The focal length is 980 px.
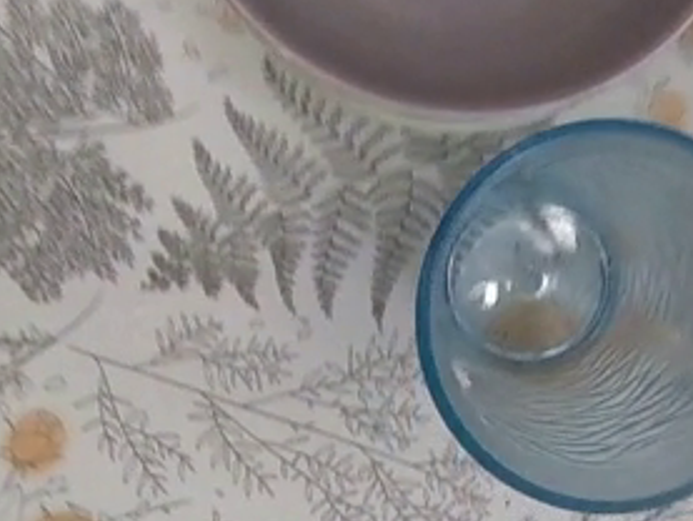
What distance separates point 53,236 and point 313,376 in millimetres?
102

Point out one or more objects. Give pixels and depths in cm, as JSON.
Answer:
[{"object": "grey-blue tumbler", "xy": [611, 311], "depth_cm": 33.1}]

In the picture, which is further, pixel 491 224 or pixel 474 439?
pixel 491 224

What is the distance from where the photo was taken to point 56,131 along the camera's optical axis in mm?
347

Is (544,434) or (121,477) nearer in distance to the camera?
(544,434)

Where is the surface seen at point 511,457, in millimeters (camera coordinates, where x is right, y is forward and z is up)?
(36, 214, -43)

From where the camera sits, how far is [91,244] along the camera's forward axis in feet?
1.14

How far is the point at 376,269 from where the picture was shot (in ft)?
1.12

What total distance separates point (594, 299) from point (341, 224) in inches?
3.64

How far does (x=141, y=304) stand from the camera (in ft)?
1.14

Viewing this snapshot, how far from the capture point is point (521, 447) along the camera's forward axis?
22.6 centimetres

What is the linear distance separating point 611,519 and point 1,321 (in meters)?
0.22

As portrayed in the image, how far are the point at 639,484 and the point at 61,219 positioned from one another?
0.729ft

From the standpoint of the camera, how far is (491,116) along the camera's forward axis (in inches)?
9.36

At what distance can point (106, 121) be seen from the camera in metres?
0.35

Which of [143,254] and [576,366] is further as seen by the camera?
[143,254]

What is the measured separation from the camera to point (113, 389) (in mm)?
349

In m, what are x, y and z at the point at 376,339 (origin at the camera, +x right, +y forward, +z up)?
(0.011, 0.344, -0.027)
